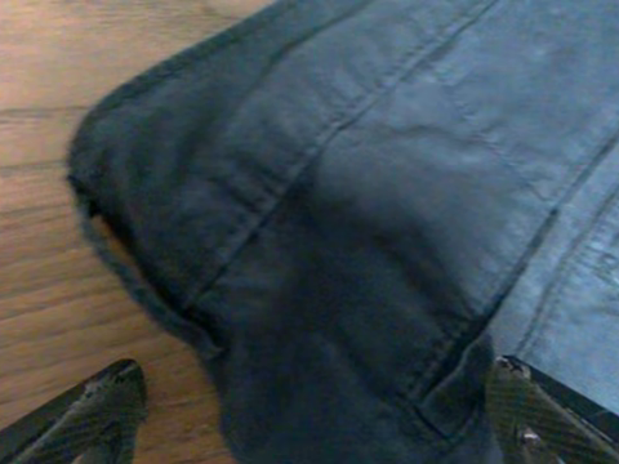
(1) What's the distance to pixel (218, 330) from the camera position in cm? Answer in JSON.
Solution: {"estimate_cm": 10.4}
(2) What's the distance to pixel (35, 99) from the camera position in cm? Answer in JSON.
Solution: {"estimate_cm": 10.6}
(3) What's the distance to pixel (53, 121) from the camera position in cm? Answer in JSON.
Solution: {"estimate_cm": 10.7}
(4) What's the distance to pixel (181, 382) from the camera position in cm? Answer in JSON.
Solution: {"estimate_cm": 10.2}
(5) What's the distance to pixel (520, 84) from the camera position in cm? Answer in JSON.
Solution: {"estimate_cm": 13.6}
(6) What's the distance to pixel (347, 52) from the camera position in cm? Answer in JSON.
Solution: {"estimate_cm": 12.5}
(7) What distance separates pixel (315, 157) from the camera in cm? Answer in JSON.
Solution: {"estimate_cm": 11.8}
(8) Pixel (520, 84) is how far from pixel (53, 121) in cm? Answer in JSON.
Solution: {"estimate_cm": 13.9}
